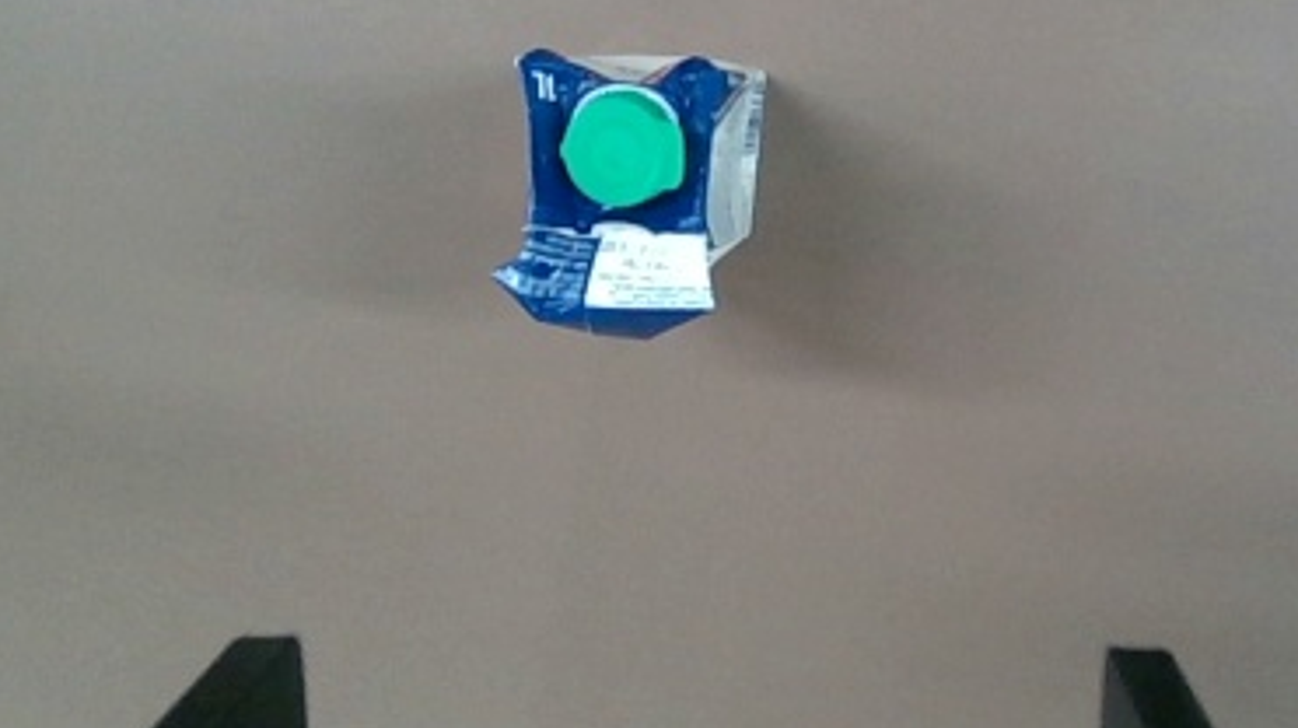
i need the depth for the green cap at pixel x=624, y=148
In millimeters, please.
Approx. 377 millimeters.
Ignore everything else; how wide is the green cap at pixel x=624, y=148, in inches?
Approx. 1.4 inches.
